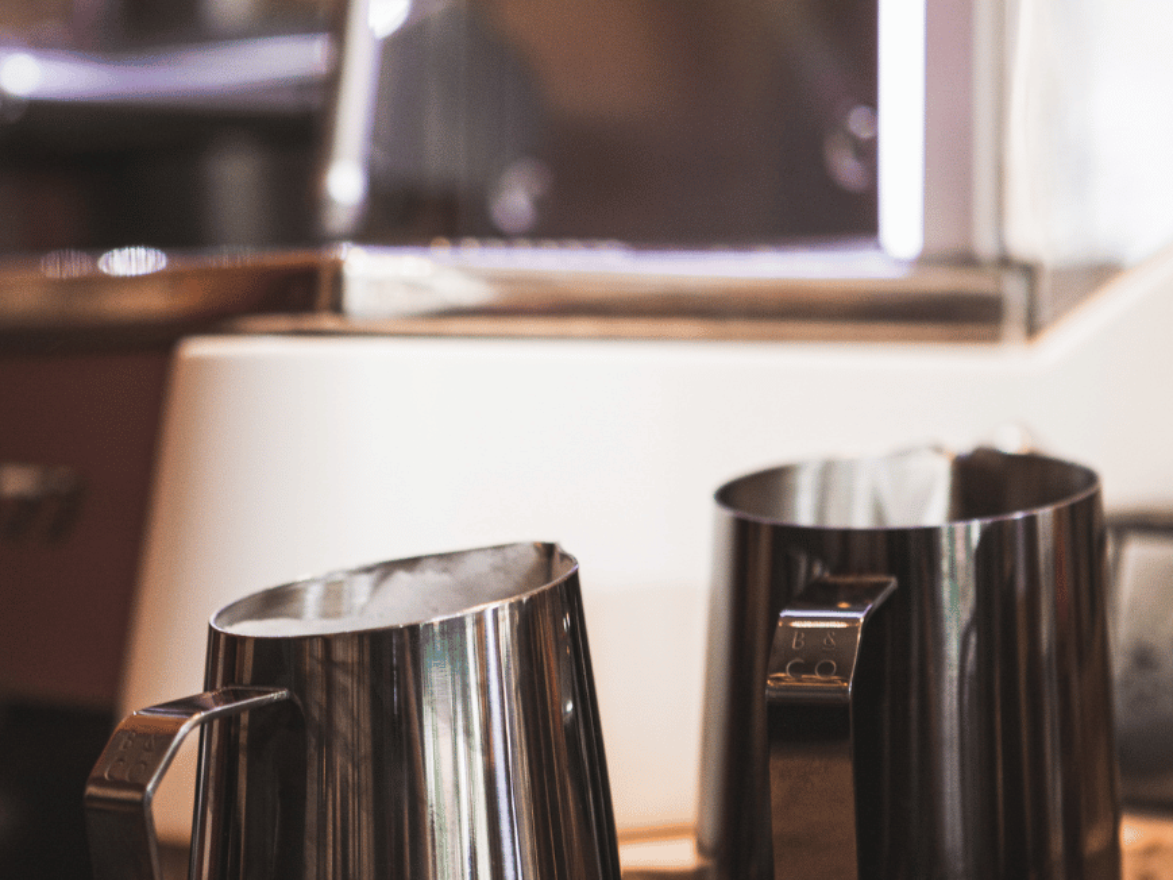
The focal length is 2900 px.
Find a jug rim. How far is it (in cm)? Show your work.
Position in the image: (925, 485)
Opposite edges: (713, 498), (1100, 481)
Size in pixels = √((1100 − 713)² + (498 − 481)²) = 387 px
Physical size ≈ 8.1 cm
Depth = focal length × physical size / size in pixels = 2900 × 8.1 / 387 = 60.7 cm
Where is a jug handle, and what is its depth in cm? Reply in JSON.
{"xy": [817, 807], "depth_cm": 52.2}
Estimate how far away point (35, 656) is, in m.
0.687
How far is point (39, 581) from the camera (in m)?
0.683
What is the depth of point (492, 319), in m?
0.649
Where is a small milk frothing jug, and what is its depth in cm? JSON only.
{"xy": [914, 775], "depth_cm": 54.4}
